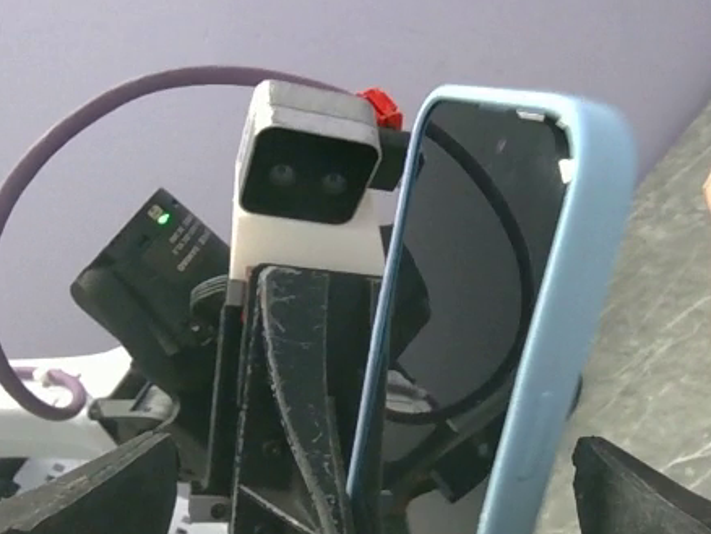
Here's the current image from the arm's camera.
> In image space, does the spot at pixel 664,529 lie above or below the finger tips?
Below.
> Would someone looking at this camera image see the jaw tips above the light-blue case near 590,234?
No.
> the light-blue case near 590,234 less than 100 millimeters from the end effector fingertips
Yes.
